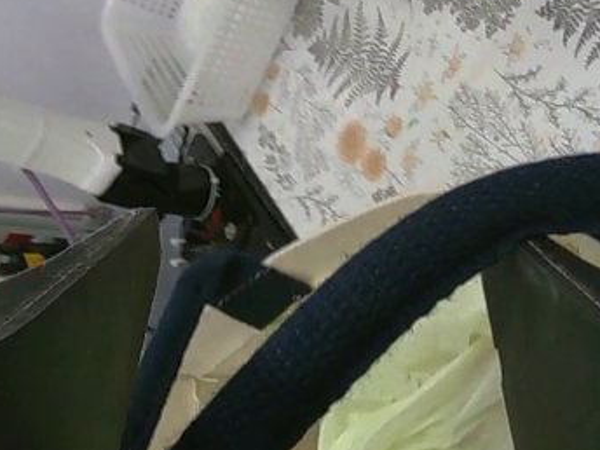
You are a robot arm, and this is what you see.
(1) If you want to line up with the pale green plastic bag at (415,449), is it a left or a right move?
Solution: Right
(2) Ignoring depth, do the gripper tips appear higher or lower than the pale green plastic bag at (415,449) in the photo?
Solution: Higher
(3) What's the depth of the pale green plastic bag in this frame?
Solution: 9.2 inches
